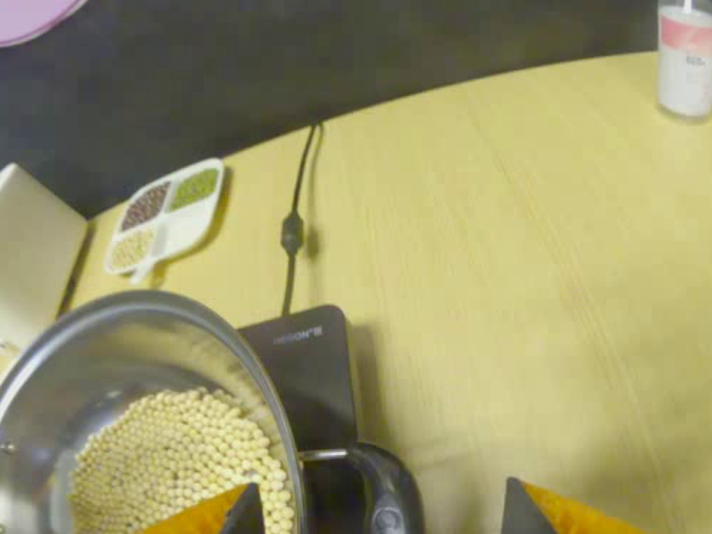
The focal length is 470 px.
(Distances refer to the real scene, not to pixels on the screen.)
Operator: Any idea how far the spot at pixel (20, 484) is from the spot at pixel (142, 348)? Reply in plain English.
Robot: They're about 6.1 inches apart.
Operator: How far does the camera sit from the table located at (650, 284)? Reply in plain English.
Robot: Approximately 10.4 inches.
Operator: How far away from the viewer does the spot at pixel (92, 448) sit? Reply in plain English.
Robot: Roughly 9.9 inches.
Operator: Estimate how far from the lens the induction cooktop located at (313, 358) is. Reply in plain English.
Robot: Roughly 10.1 inches from the viewpoint.
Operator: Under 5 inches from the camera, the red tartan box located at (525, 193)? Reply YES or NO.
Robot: No red tartan box in view, so I can't say.
